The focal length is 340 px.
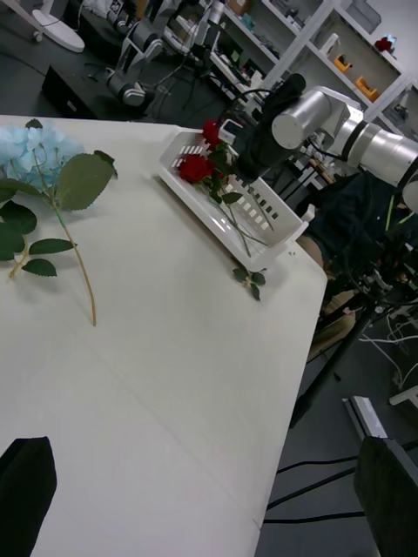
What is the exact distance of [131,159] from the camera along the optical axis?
0.79m

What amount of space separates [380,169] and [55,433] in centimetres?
63.1

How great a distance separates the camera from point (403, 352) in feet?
10.87

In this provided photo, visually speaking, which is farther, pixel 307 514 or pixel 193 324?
pixel 307 514

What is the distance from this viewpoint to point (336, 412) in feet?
6.74

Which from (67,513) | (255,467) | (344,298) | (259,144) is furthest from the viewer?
(344,298)

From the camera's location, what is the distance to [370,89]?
4841 millimetres

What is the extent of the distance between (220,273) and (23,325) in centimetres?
41.7

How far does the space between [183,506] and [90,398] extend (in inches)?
6.10

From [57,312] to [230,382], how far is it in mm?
276

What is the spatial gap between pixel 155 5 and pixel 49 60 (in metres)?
1.09

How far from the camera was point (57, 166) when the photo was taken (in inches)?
19.04

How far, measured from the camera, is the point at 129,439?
0.38 m

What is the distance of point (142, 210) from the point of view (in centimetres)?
68.7

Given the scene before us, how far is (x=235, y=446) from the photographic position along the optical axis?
46.1 cm

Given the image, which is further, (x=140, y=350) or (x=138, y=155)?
(x=138, y=155)

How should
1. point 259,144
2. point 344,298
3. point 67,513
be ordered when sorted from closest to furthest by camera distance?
point 67,513 → point 259,144 → point 344,298

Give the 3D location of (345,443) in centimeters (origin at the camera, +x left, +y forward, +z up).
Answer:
(-78.0, 191.3, -93.3)

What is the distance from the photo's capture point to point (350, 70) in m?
4.86

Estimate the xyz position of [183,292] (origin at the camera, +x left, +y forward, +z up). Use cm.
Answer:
(4.2, 60.0, -2.5)

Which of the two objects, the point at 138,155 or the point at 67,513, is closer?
the point at 67,513

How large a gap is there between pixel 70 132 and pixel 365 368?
2698 mm

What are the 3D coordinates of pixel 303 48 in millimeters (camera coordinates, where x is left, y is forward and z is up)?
(-1434, 5036, 3443)
